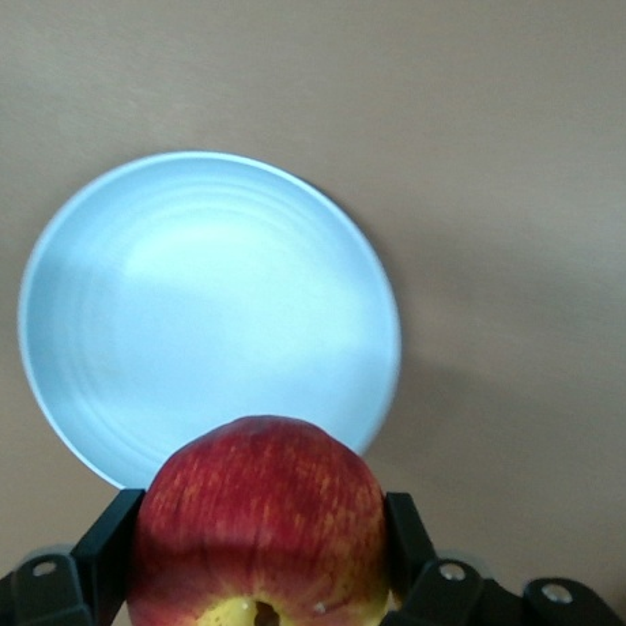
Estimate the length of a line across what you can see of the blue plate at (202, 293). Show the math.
Actual size ~ 19.5 cm
Edges: (19, 341), (389, 283)
Size in pixels = sqrt((389 - 19)**2 + (341 - 283)**2) = 375 px
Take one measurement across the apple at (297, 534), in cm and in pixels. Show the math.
Actual size ~ 6.2 cm
Edges: (135, 534), (385, 534)
Size in pixels = 385 - 135 = 250 px
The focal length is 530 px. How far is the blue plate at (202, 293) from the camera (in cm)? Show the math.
Depth = focal length * actual size / size in pixels = 530 * 19.5 / 375 = 27.6 cm
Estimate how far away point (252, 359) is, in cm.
29.8
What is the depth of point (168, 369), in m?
0.302
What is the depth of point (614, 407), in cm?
30.4
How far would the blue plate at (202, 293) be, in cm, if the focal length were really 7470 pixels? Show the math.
Depth = focal length * actual size / size in pixels = 7470 * 19.5 / 375 = 388.4 cm
